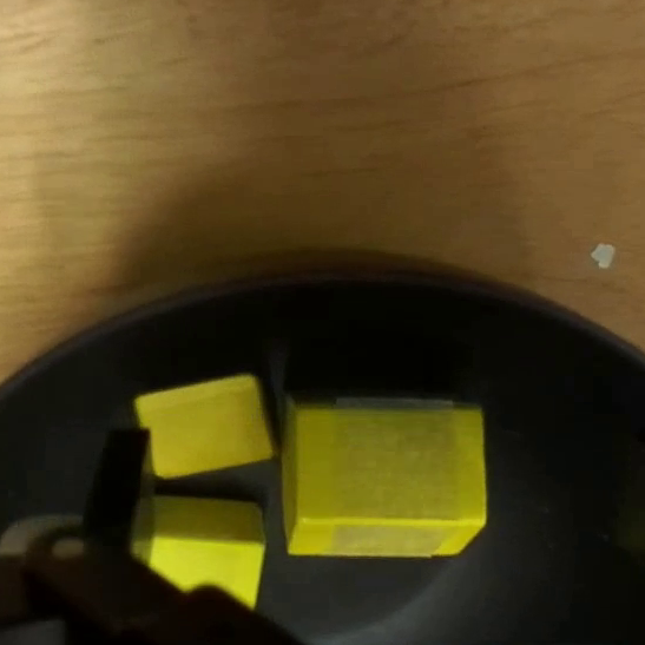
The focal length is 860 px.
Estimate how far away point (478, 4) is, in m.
0.17
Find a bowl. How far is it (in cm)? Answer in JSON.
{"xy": [578, 420], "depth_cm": 18.7}
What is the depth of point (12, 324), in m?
0.20
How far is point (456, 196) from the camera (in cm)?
19.3
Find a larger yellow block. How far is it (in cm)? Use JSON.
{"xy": [388, 468], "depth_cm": 18.1}
